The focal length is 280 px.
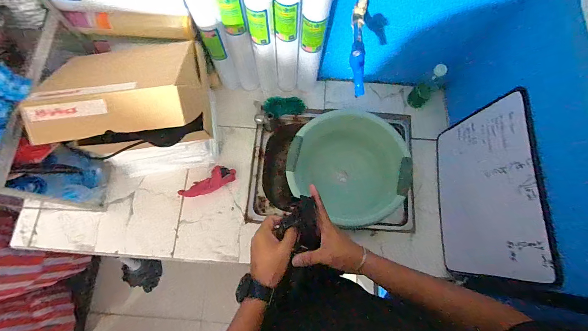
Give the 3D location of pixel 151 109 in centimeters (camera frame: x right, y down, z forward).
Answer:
(-24.9, -9.8, 48.5)

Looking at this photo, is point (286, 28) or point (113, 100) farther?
point (286, 28)

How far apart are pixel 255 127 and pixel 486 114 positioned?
2.028ft

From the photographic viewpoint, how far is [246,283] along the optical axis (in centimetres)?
47.7

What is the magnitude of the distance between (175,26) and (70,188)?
1.611 ft

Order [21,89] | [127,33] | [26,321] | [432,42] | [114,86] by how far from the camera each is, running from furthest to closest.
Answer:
[26,321]
[432,42]
[127,33]
[21,89]
[114,86]

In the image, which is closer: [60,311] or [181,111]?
[181,111]

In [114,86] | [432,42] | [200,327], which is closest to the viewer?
[114,86]

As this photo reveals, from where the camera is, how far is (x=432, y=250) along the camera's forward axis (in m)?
0.75

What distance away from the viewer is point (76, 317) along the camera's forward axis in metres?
1.34

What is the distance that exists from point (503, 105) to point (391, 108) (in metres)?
0.33

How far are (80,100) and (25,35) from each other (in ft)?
0.87

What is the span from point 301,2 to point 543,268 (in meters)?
0.68

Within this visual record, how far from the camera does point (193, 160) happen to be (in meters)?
0.76

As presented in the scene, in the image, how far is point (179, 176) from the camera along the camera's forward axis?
0.80m

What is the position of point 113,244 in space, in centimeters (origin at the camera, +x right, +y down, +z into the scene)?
(-50.0, 21.8, 76.5)

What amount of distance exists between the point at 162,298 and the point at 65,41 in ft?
4.35

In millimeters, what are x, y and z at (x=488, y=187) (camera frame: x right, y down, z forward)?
(435, 49, 619)

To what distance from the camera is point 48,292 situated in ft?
4.00

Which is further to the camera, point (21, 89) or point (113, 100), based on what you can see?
point (21, 89)

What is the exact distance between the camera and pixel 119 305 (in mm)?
1442

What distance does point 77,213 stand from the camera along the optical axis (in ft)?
2.61

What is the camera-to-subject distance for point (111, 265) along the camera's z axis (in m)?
1.43
